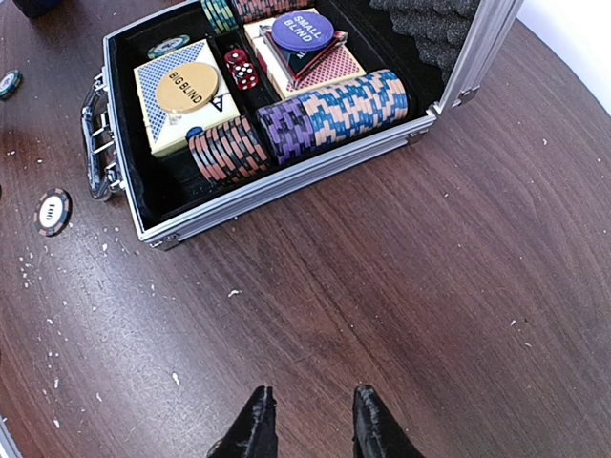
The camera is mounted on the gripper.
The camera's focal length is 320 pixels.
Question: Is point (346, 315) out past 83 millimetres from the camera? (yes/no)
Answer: Yes

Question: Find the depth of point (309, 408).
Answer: Approx. 177 millimetres

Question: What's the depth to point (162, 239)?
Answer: Approx. 181 millimetres

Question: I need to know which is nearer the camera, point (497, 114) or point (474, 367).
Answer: Point (474, 367)

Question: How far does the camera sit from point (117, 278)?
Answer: Approx. 193 millimetres

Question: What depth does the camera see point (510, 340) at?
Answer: Approx. 192 millimetres

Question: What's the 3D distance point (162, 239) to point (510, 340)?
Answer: Approx. 243 millimetres

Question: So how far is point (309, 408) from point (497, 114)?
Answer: Approx. 280 millimetres

